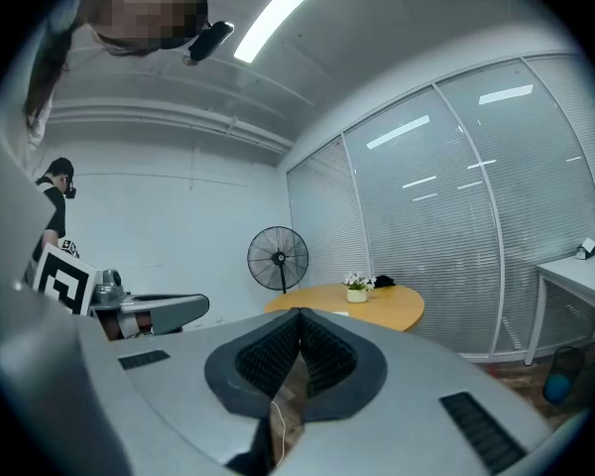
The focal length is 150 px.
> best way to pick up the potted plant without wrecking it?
Grip the pot, not the blooms.
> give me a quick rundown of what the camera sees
A fisheye view of a white-walled room with glass partitions and blinds, with dark gripper jaws in the foreground. A round wooden table holds white flowers in a pot, and a black fan stands behind it. On the left, a person in a black cap stands near a gripper device with a black-and-white square marker.
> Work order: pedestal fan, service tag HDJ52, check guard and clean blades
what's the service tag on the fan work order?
HDJ52
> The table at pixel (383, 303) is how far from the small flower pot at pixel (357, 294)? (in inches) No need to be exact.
6 inches or so.
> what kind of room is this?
Indoor office or lab space
